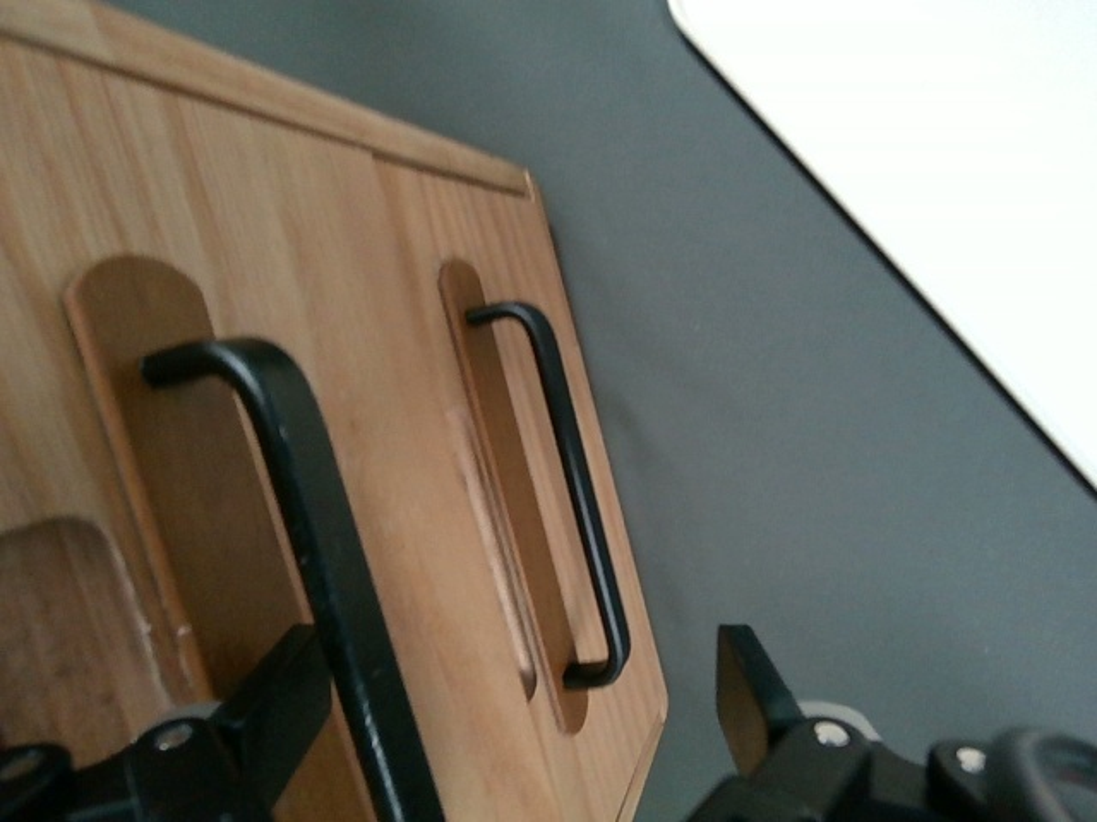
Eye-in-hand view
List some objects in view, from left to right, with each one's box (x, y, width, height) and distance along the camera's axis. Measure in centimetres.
wooden box: [0, 0, 667, 822], 15.0 cm
white board: [670, 0, 427, 486], 30.9 cm

